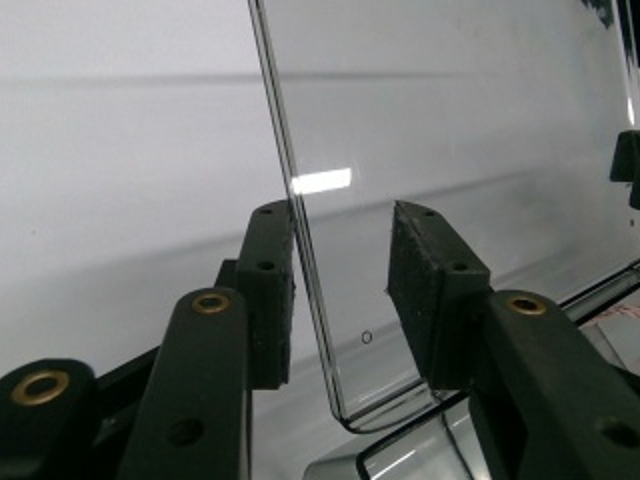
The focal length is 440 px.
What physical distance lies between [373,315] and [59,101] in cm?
14.4

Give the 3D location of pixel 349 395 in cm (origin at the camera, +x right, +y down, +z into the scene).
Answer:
(1.0, 5.4, 15.0)

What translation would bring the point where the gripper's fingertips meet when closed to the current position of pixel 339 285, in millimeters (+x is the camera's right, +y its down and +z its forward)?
(-1, 15, 57)

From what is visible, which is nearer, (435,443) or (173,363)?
(173,363)

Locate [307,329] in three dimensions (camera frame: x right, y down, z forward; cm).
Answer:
(-0.5, 3.2, 15.6)

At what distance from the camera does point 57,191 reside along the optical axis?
14.4cm

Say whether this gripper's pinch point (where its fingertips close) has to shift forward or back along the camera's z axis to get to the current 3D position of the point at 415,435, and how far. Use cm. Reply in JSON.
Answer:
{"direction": "forward", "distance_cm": 4.1}

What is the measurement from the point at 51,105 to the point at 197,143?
0.053 metres

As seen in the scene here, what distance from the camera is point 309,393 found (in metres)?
0.146

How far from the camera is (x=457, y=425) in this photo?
0.162m

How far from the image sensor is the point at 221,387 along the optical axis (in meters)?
0.055

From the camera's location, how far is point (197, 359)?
0.198ft

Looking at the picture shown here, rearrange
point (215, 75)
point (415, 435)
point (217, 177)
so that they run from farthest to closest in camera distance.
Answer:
point (215, 75)
point (217, 177)
point (415, 435)

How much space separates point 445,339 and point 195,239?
103mm

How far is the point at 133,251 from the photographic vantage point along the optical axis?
14.5 cm

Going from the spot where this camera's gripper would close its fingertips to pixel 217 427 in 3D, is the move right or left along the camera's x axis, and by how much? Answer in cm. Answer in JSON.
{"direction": "left", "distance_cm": 2.0}

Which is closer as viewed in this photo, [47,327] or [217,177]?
[47,327]

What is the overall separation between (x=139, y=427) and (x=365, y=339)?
121 millimetres

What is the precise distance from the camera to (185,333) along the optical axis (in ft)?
0.218

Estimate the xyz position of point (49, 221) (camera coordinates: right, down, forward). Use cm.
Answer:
(-8.7, -0.6, 13.8)

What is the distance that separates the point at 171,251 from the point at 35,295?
0.139ft

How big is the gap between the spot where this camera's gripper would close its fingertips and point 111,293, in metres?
0.079

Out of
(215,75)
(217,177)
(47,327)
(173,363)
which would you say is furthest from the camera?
(215,75)

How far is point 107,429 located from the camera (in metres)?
0.063

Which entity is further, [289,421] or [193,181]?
[193,181]

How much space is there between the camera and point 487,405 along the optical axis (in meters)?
0.073

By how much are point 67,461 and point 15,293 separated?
0.308ft
